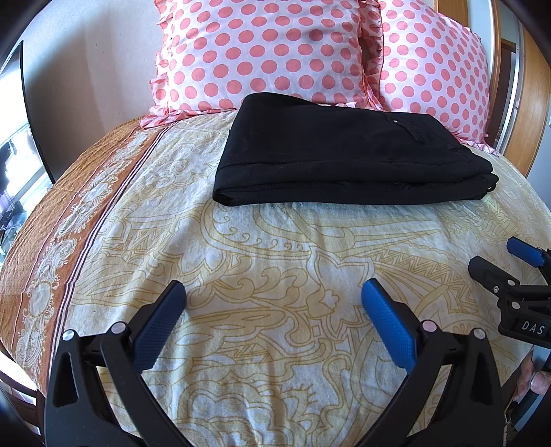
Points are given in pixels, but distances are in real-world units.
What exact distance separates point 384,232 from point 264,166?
102mm

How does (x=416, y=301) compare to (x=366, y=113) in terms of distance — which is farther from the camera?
(x=366, y=113)

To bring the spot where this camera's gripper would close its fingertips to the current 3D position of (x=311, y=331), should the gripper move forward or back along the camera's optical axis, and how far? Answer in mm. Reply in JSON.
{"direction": "back", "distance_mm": 34}

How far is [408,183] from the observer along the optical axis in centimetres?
14.9

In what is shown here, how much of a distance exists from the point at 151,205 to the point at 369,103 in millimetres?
410

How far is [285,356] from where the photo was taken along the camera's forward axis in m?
0.09

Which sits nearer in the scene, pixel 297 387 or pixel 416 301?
pixel 297 387

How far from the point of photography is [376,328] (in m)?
0.09

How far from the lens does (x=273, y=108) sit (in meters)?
0.25

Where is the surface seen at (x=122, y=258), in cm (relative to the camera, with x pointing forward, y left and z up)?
(12.4, 11.1, -2.4)

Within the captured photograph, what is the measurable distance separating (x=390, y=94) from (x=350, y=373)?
0.50 m

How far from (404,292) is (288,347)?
0.08 metres

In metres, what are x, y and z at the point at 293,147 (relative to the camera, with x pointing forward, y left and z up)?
(0.187, -0.018, 0.072)

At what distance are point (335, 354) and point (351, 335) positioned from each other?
1.3 cm

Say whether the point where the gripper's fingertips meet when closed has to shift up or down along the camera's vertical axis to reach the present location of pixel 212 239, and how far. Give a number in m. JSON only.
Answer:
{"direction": "up", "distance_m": 0.025}

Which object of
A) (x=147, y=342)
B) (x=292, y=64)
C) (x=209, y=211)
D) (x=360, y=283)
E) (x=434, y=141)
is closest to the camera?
(x=147, y=342)

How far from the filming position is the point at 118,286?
0.11m

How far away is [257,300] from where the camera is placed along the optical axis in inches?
4.26

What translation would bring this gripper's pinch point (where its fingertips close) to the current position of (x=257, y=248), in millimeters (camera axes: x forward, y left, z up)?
(3, 11, 20)

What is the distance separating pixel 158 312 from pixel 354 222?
13.7cm

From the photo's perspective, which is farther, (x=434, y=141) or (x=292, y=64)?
(x=292, y=64)

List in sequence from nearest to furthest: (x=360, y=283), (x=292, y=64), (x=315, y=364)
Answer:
(x=315, y=364)
(x=360, y=283)
(x=292, y=64)

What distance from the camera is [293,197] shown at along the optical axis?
0.505 feet

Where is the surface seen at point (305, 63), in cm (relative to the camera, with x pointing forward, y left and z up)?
(30.4, -5.7, 29.8)

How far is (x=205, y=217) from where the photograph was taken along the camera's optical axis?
15.2 centimetres

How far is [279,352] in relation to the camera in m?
0.09

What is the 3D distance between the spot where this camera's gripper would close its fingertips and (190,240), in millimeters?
62
